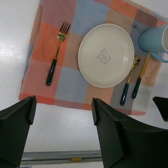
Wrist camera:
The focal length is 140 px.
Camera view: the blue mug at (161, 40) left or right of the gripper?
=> Should be right.
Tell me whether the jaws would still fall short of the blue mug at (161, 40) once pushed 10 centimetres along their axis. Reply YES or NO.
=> YES
